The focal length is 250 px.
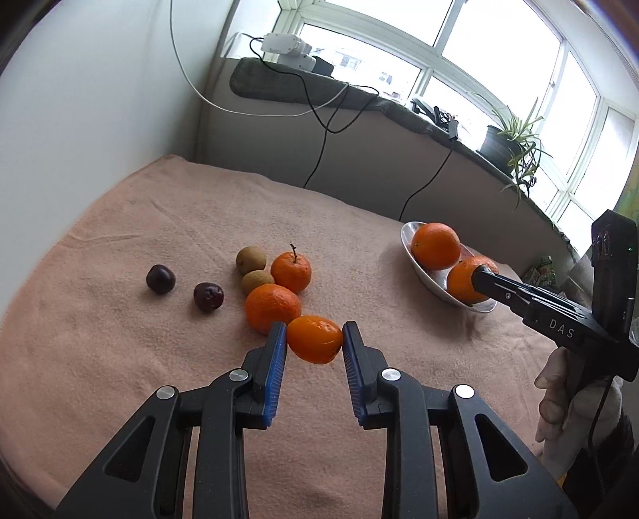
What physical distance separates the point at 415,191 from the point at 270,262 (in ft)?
1.417

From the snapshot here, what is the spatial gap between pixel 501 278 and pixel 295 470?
21.2 cm

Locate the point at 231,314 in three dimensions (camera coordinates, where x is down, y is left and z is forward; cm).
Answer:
(3.8, 6.5, 18.2)

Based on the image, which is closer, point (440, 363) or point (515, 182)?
point (440, 363)

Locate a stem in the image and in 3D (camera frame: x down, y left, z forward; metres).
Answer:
(295, 255), at (-0.008, 0.016, 0.210)

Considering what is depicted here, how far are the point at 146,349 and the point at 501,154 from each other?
32.62 inches

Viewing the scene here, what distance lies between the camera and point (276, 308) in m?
0.162

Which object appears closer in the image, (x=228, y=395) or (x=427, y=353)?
(x=228, y=395)

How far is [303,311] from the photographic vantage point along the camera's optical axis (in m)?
0.211

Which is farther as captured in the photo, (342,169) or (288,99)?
(342,169)

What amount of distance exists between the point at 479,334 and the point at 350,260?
20.1cm

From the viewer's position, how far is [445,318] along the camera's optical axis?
0.264 meters

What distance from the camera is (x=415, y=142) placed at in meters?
0.448

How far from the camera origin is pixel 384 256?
312 mm

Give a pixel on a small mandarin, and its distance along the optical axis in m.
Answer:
[314, 339], 0.109 m

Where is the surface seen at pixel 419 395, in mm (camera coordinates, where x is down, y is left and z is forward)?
(40, -33, 64)

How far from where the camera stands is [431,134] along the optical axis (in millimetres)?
434

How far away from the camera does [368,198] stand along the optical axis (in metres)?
0.535

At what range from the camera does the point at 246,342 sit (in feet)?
0.549
